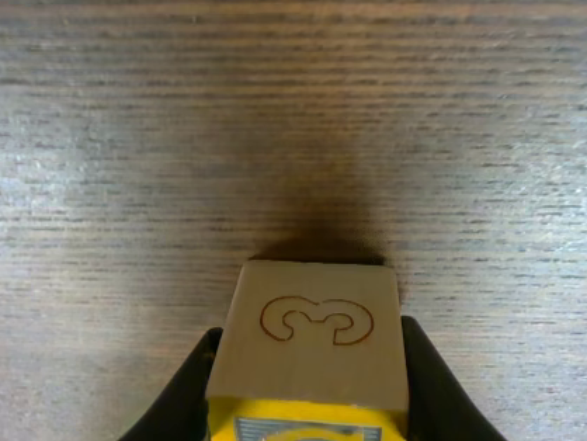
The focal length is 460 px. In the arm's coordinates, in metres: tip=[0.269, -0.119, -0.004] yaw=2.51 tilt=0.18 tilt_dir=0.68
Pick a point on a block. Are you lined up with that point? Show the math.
Block: at (308, 377)
Spot straight below the gripper: (299, 321)
Gap right in the picture ≈ 0.002 m
Gap up in the picture ≈ 0.020 m, after correcting for the viewing angle (in raw pixels, the point is below the landing spot)
Picture right, in the arm's axes = (cos(yaw), sin(yaw)) = (cos(2.51), sin(2.51)) = (-0.807, 0.590)
Picture up, in the arm's axes = (-sin(yaw), cos(yaw)) = (-0.590, -0.807)
Move = gap right · picture right + gap up · picture up = 0.002 · (-0.807, 0.590) + 0.020 · (-0.590, -0.807) = (-0.013, -0.015) m
Target = tip + move = (0.269, -0.119) + (-0.013, -0.015) = (0.256, -0.134) m
Length of the move = √((-0.013)² + (-0.015)²) = 0.01985 m
Lined up (within 0.02 m)? 0.01985 < 0.02, so yes
